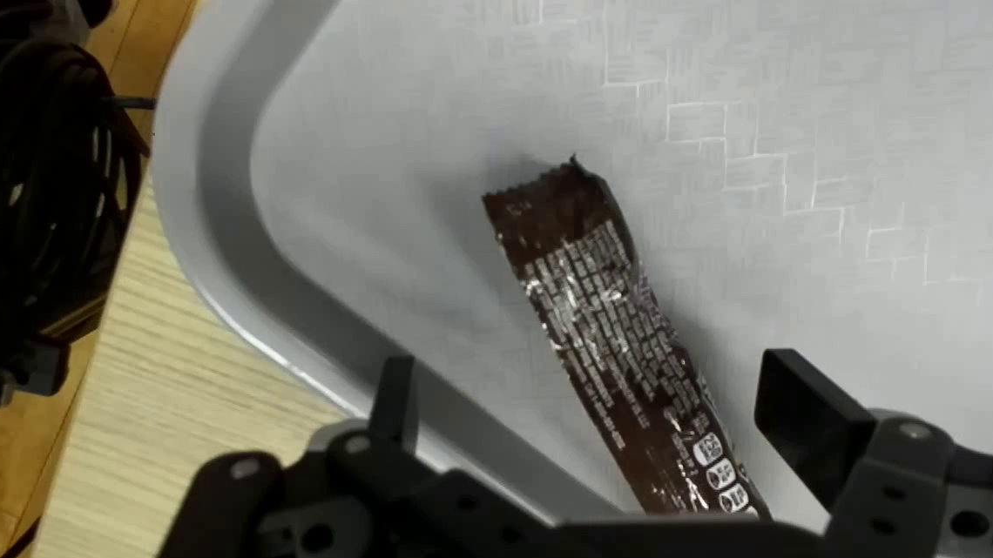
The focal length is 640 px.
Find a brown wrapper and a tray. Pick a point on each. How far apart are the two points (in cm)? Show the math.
Brown wrapper: at (561, 229), depth ≈ 14.9 cm
Tray: at (793, 127), depth ≈ 17.3 cm
Difference in the image plane ≈ 7.3 cm
Depth difference = 17.3 − 14.9 = 2.4 cm
Total distance = √(difference in the image plane² + depth difference²) = √(7.3² + 2.4²) = 7.7 cm
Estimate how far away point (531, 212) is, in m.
0.149
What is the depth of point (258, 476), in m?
0.103
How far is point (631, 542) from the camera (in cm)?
8.8
